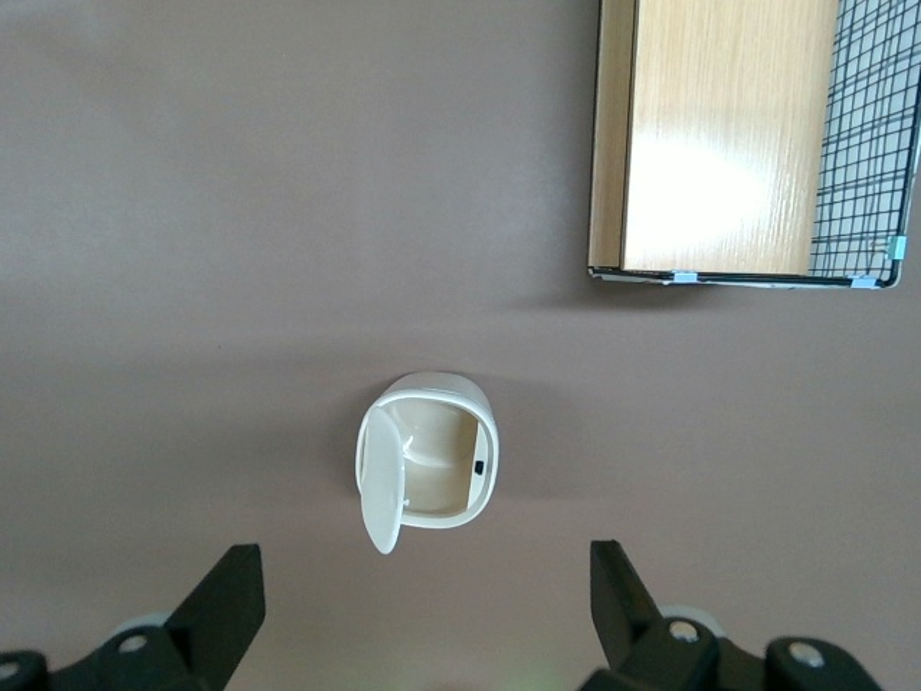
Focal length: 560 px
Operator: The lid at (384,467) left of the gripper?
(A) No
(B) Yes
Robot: B
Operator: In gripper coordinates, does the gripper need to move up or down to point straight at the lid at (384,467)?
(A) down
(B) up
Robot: A
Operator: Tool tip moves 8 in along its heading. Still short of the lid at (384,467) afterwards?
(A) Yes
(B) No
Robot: A
